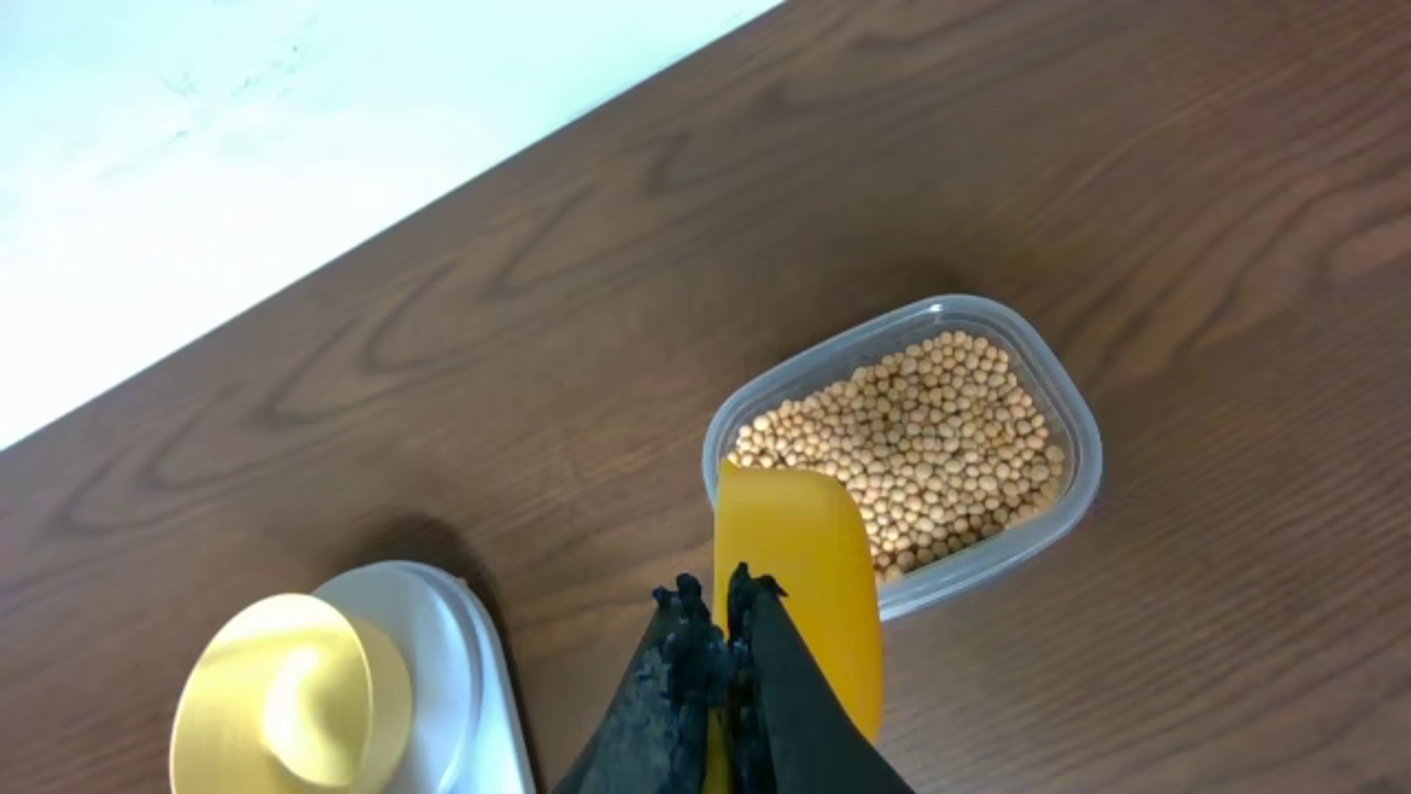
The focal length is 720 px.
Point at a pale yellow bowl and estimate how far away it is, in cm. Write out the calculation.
Position in the image: (292, 726)
Edge pixels: (184, 693), (411, 693)
Size in the image = 411 − 184 = 227 px
True size ≈ 11.5 cm
Depth = focal length × true size / size in the image = 720 × 11.5 / 227 = 36.5 cm
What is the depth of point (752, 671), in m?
0.074
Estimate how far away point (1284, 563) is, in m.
0.311
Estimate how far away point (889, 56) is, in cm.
47.6
